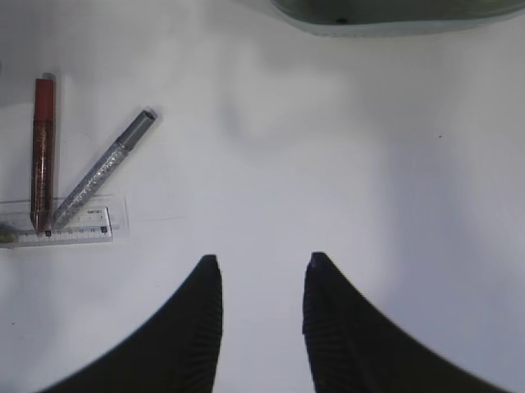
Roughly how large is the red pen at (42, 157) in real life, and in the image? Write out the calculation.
Physical span ≈ 12.5 cm
Edges: (40, 233), (45, 79)
Span in the image = √((45 − 40)² + (233 − 79)²) = 154 px
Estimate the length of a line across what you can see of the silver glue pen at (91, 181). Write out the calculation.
Physical span ≈ 12.7 cm
Edges: (53, 226), (152, 112)
Span in the image = √((152 − 53)² + (226 − 112)²) = 151 px
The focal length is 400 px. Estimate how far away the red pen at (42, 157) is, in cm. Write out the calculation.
Depth = focal length × physical span / span in the image = 400 × 12.5 / 154 = 32.5 cm
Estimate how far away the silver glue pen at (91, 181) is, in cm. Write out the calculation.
Depth = focal length × physical span / span in the image = 400 × 12.7 / 151 = 33.6 cm
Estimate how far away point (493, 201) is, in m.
0.286
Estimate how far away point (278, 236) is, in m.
0.316
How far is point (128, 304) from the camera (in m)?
0.348
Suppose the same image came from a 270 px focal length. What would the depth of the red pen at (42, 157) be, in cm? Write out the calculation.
Depth = focal length × physical span / span in the image = 270 × 12.5 / 154 = 21.9 cm
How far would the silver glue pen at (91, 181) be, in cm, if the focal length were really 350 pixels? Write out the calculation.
Depth = focal length × physical span / span in the image = 350 × 12.7 / 151 = 29.4 cm
